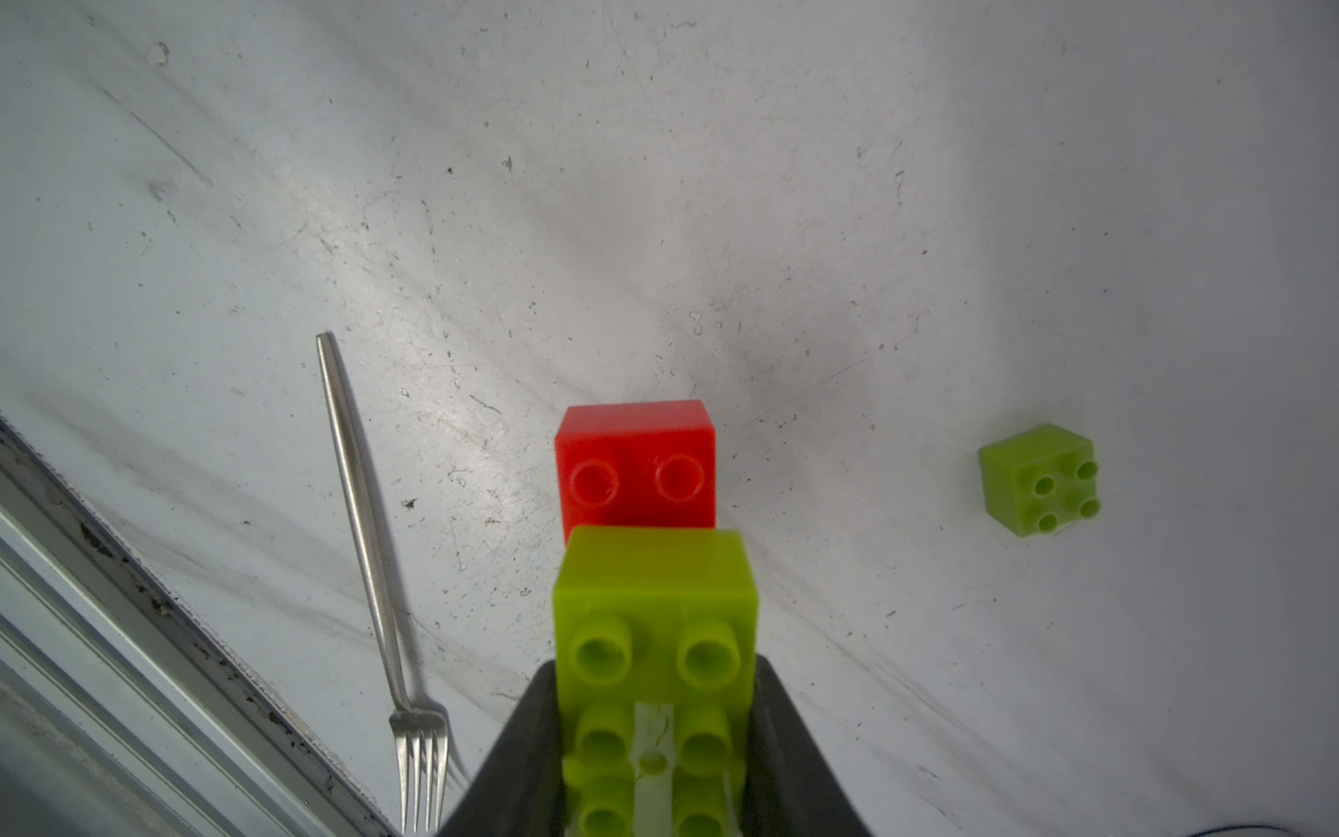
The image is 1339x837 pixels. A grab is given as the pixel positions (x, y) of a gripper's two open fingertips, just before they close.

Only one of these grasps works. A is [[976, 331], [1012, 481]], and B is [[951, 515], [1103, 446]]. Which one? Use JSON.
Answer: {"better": "B", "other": "finger_hits_object"}

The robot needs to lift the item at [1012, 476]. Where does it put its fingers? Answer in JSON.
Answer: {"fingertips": [[1012, 389], [1039, 548]]}

